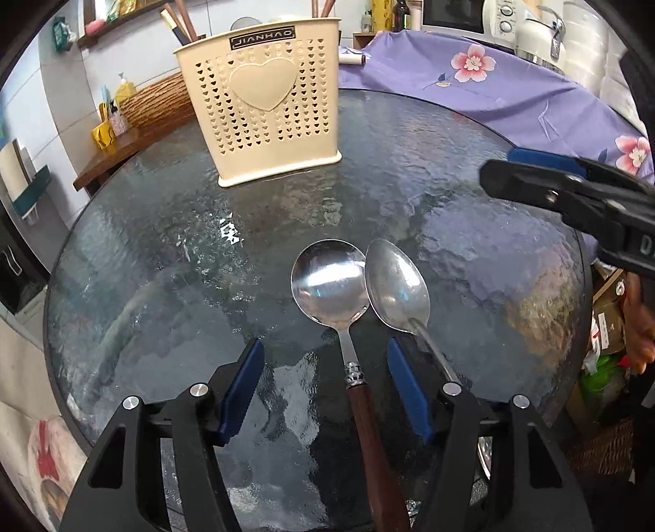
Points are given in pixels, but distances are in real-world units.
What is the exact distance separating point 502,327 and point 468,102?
0.71 meters

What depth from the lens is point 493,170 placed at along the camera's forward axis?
3.53 inches

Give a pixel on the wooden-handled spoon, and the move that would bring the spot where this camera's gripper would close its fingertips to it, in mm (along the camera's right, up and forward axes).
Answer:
(330, 282), offset (2, 31, 3)

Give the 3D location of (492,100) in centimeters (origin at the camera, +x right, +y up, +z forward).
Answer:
(45.8, 48.7, 45.4)

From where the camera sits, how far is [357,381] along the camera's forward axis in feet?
0.36

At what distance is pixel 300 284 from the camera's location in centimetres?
13.8

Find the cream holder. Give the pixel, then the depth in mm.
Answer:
[262, 102], 177 mm

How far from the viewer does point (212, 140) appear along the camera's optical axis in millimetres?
194

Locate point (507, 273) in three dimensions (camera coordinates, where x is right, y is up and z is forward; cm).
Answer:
(13.4, 0.2, 15.2)

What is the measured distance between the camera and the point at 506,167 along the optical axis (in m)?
0.08

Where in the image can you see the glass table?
(471, 229)

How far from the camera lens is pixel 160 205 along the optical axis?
0.777ft

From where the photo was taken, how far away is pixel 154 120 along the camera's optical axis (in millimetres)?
529

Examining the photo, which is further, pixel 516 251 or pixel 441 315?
pixel 516 251

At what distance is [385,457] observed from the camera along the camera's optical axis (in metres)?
0.09

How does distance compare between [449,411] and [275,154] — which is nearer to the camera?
[449,411]

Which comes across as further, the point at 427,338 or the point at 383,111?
the point at 383,111

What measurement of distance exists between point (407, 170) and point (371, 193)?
6.3 centimetres

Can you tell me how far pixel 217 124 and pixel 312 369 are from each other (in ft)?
0.70

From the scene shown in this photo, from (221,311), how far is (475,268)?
0.17 metres

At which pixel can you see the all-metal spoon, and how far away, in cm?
(396, 287), 13.5 cm
